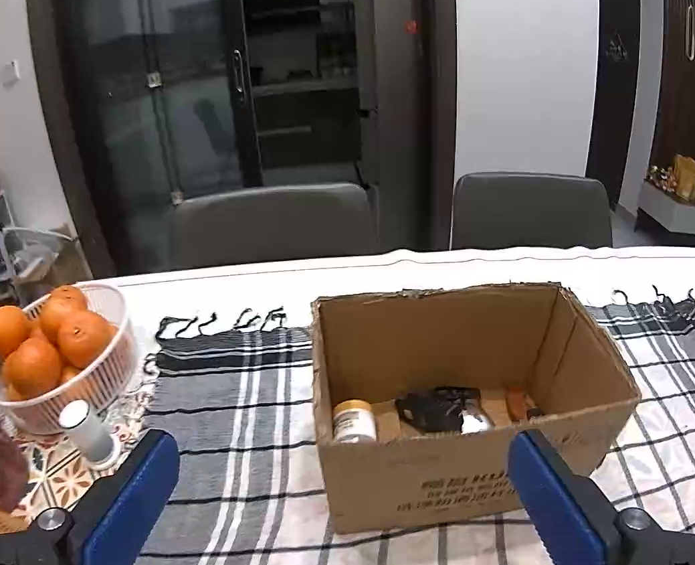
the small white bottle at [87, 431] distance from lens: 13.4 inches
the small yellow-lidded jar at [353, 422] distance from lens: 14.1 inches
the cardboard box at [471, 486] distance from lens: 10.5 inches
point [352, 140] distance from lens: 130.1 inches
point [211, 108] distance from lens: 55.8 inches
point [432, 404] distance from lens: 15.0 inches
